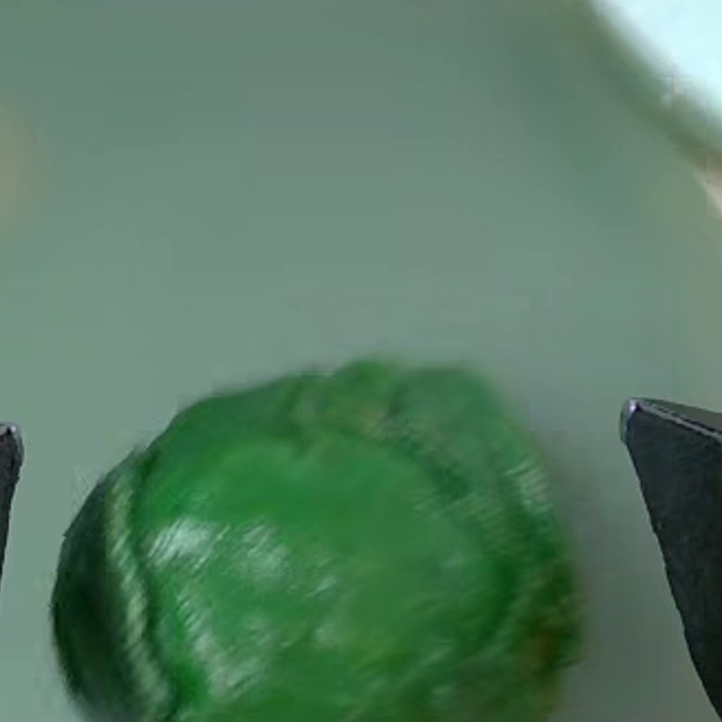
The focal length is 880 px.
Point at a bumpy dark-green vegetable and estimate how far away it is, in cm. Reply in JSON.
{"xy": [319, 614], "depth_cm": 9.5}
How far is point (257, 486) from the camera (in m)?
0.10
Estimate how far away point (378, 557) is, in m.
0.10
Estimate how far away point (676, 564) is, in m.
0.09
